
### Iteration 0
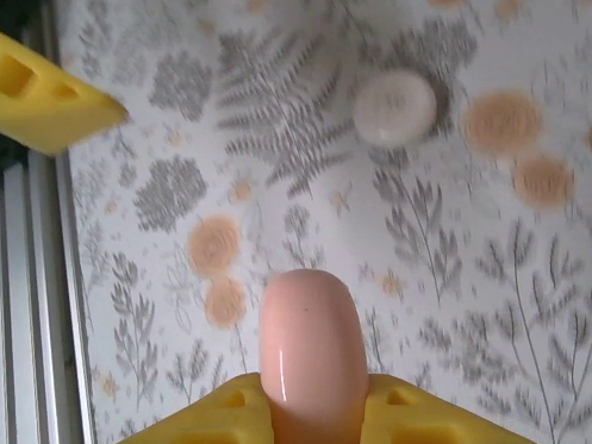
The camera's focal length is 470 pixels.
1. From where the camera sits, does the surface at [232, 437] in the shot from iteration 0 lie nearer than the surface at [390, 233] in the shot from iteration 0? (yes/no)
Yes
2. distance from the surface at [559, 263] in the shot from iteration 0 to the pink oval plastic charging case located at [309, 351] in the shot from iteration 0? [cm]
Approx. 19.8 cm

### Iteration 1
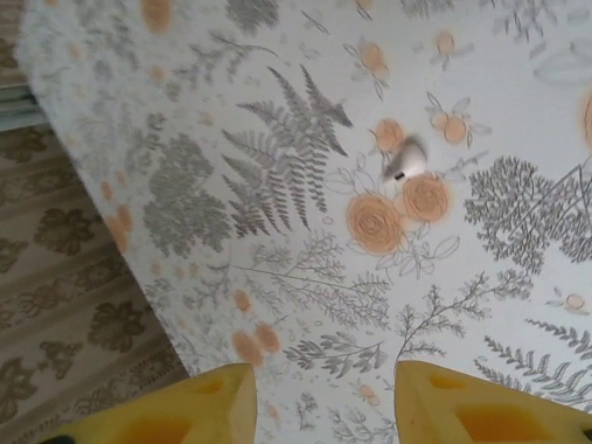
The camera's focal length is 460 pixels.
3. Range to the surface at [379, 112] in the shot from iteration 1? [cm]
Approx. 25.2 cm
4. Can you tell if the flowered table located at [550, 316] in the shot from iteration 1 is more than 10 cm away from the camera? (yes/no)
Yes
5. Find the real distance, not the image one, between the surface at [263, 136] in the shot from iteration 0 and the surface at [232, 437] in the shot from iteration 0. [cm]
Approx. 27.0 cm
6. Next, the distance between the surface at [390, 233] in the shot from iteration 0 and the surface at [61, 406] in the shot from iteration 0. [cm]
Approx. 26.0 cm
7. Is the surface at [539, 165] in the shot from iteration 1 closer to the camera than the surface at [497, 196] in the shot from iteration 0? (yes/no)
Yes
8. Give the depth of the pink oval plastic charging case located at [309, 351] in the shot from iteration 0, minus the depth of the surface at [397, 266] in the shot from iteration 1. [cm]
-20.0 cm
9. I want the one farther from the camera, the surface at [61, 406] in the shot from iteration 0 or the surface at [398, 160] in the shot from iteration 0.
The surface at [61, 406] in the shot from iteration 0
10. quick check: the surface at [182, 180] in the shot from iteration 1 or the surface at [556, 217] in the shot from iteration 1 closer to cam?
The surface at [556, 217] in the shot from iteration 1
